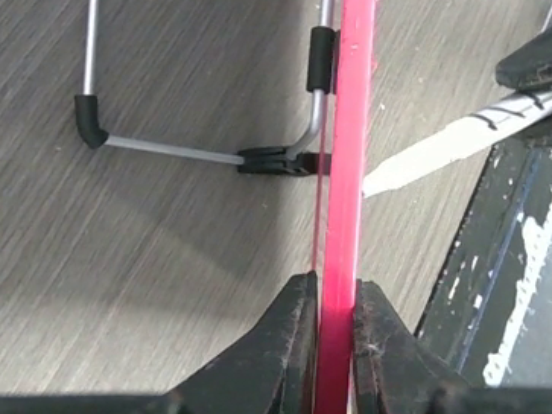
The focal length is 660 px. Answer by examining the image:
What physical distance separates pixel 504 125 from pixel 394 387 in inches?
4.45

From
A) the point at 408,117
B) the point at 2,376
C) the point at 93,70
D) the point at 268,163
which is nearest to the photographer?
the point at 2,376

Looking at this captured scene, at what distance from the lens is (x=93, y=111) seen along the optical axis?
1.092ft

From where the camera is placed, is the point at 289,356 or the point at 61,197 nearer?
the point at 289,356

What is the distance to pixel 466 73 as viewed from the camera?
536 millimetres

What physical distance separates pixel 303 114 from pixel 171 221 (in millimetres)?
116

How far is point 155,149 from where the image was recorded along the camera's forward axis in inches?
14.08

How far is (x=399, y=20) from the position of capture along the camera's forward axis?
0.48 metres

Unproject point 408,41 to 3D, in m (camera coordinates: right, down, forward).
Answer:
(0.100, -0.124, 0.488)

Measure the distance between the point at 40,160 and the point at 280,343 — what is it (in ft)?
0.82

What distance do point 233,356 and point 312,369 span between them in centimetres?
2.7

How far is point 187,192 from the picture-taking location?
372mm

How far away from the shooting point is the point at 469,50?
53.7 cm

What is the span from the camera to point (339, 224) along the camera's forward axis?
0.409 feet

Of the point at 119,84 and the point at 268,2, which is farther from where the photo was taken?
the point at 268,2

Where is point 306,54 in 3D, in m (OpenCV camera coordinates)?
(0.021, -0.098, 0.425)

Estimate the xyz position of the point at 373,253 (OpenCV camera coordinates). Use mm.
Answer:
(71, 33, 467)

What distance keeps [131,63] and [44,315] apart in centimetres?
13.4

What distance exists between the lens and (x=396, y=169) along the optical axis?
0.18m

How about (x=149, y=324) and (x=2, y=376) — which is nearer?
(x=2, y=376)

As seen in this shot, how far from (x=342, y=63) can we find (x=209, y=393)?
0.231 ft

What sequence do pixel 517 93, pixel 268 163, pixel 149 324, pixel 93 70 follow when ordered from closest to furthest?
pixel 517 93 < pixel 93 70 < pixel 149 324 < pixel 268 163

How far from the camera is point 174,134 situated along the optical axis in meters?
0.37
